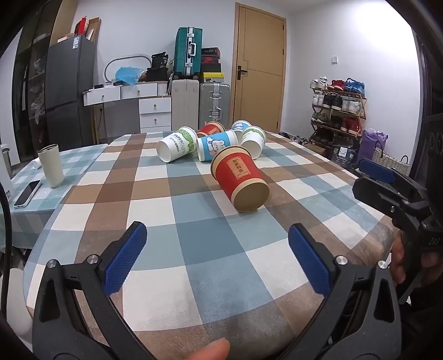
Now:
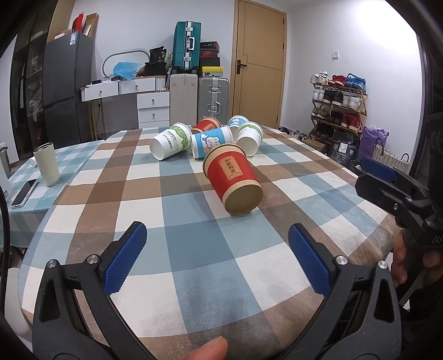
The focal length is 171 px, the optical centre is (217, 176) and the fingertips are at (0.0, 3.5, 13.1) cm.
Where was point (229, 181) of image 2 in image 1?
[238, 180]
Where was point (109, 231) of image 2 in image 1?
[120, 228]
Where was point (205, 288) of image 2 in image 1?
[214, 281]
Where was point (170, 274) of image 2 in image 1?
[184, 267]
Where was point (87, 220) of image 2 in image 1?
[97, 218]
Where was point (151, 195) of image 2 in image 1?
[160, 194]
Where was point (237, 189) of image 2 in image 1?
[246, 186]
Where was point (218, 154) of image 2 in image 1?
[225, 156]
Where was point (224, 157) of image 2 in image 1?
[232, 158]
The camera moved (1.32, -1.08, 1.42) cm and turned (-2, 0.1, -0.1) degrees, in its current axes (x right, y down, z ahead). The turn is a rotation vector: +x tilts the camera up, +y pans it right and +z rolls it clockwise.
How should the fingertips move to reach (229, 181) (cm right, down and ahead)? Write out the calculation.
Match in image 1: (238, 180)
Lens distortion: small
With the camera's turn undone = (238, 180) rotated by (2, -0.1, 0.1) degrees = (238, 174)
Shift in x = 238 - 229 = 9 px, too small to triangulate
Estimated depth ~ 24.2 cm
Right of the camera = (x - centre x) * depth / focal length = (229 - 217) * 24.2 / 171 = 1.7 cm
Down from the camera = (y - centre y) * depth / focal length = (181 - 176) * 24.2 / 171 = 0.7 cm
From the fingertips = (right, down, depth) - fingertips = (1.7, 0.7, 24.2) - (0.0, 3.5, 13.1) = (1.7, -2.8, 11.1) cm
If I closed now, would that point be between the fingertips? no
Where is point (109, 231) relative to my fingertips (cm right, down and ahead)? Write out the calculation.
Match in image 1: (120, 228)
Lens distortion: too large to triangulate
Estimated depth ~ 21.2 cm
Right of the camera ~ -16.4 cm
Down from the camera ~ 8.3 cm
From the fingertips = (right, down, depth) - fingertips = (-16.4, 8.3, 21.2) - (0.0, 3.5, 13.1) = (-16.4, 4.8, 8.1) cm
If I closed now, would that point be between the fingertips? no
